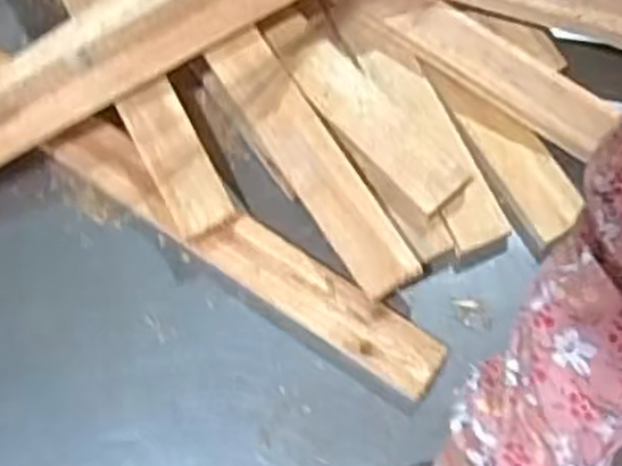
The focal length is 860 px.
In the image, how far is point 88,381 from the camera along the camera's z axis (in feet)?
1.843

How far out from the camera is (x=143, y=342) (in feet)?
1.878

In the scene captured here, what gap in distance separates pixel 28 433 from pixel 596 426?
354mm

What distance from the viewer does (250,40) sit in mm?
589

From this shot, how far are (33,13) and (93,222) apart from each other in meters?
0.198

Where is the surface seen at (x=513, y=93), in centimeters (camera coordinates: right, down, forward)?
(14.0, -9.4, 59.8)

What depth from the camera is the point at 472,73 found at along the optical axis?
0.605 meters

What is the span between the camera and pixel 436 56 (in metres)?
0.610

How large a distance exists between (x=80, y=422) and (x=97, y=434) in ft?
0.046

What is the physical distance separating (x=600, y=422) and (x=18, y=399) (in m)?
0.367

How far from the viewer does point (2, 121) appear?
57.2 centimetres

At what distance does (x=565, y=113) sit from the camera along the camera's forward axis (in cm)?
58.8

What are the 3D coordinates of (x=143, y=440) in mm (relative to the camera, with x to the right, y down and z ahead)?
(-107, 135, 545)

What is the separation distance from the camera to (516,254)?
0.577 m

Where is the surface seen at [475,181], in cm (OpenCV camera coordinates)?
(11.3, -3.3, 58.3)

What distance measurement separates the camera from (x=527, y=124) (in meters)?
0.596
